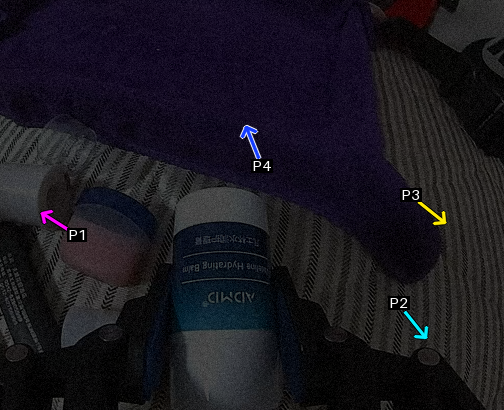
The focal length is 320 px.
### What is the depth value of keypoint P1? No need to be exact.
0.11 metres

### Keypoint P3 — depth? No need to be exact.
0.16 metres

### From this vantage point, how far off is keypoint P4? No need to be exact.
0.12 metres

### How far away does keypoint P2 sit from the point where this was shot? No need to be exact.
0.13 metres

